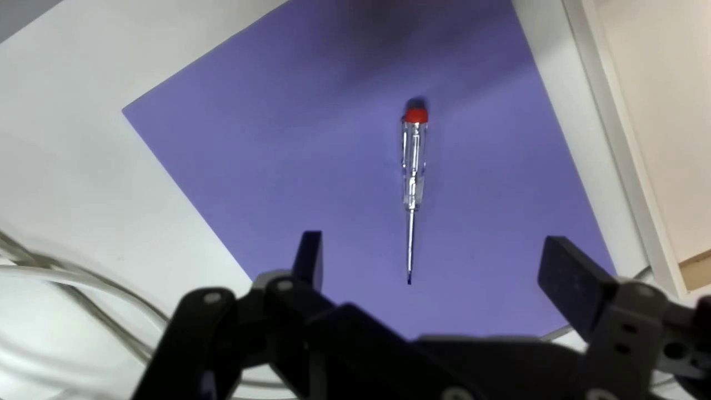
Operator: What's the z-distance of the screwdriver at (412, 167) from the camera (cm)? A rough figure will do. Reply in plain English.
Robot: The range from the camera to the screwdriver at (412, 167) is 29 cm.
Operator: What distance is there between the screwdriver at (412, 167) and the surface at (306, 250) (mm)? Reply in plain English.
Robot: The Euclidean distance from the screwdriver at (412, 167) to the surface at (306, 250) measures 168 mm.
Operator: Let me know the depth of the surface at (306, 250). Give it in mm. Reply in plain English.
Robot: The surface at (306, 250) sits 139 mm from the camera.
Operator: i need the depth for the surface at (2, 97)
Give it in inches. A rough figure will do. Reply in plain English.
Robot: The surface at (2, 97) lies at roughly 11 in from the camera.
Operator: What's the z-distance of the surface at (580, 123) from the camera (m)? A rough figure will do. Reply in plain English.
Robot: From the lens, the surface at (580, 123) is about 0.29 m away.
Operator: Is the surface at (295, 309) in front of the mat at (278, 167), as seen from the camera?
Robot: yes
